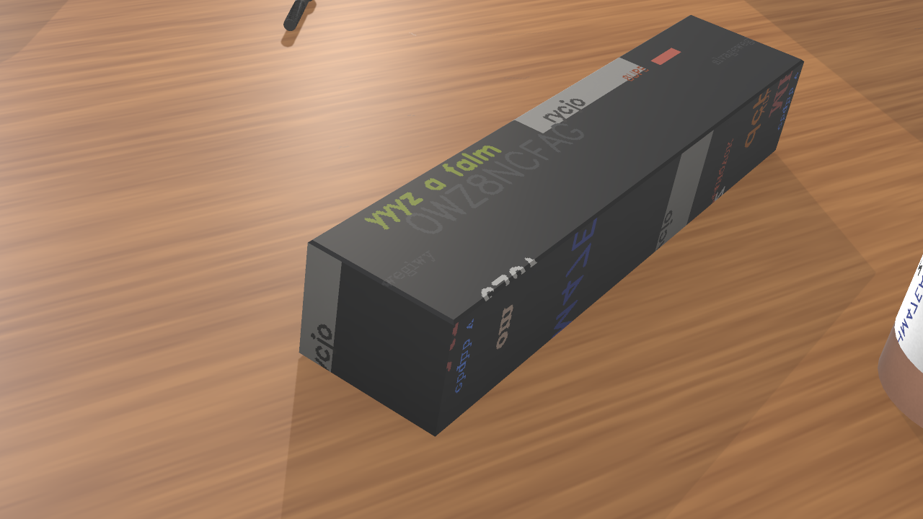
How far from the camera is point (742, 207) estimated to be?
0.43m

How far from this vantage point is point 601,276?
14.46 inches

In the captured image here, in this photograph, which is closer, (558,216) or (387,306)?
(387,306)

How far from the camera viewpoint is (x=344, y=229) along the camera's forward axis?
1.055ft

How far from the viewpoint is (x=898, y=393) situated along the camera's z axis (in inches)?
13.88

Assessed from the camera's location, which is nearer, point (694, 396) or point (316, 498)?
point (316, 498)

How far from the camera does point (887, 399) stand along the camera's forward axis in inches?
14.00

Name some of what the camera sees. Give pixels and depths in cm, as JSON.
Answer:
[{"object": "bolt", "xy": [295, 14], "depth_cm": 48.7}]

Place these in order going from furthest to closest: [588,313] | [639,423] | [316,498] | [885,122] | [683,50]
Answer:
[885,122] > [683,50] > [588,313] > [639,423] > [316,498]

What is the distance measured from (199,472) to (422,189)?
0.10m

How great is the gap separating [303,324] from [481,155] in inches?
2.82

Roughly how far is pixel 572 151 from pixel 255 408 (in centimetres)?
11.9

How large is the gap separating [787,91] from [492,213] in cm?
15.4

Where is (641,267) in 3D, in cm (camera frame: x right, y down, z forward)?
(5.5, 0.3, 39.2)

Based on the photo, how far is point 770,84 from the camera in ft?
1.39

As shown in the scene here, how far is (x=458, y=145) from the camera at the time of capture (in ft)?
1.43

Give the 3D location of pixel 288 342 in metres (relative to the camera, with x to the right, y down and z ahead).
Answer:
(-0.046, 0.022, 0.341)

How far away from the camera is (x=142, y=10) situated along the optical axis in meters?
0.49
